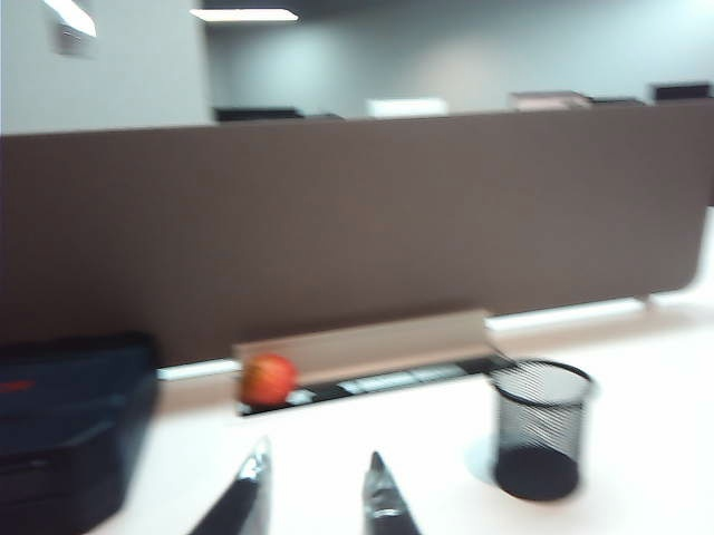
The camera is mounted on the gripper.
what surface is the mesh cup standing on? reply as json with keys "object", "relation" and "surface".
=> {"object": "mesh cup", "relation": "on", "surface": "white desk"}
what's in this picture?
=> a blurry view of a white desk with a black mesh cup, a round red-orange object and a dark case or bag in front of a brown divider, with gripper tips at the bottom.
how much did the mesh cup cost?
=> can't tell from the photo
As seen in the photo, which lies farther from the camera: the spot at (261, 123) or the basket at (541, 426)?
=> the spot at (261, 123)
